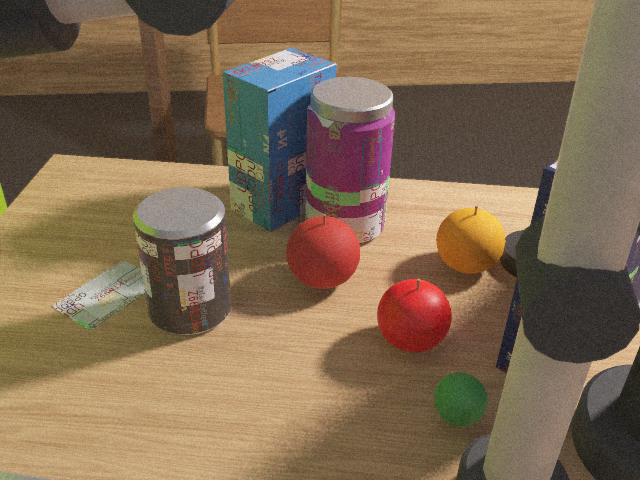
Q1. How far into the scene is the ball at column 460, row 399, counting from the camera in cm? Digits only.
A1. 50.3

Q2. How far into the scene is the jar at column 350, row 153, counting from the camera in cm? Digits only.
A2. 64.4

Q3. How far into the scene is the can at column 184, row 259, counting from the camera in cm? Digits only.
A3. 54.8

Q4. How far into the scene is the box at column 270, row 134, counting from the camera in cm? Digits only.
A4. 66.4

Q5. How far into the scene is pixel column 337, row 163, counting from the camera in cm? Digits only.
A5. 65.2

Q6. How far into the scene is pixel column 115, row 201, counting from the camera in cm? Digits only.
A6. 77.1

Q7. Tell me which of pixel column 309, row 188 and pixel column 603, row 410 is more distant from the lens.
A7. pixel column 309, row 188

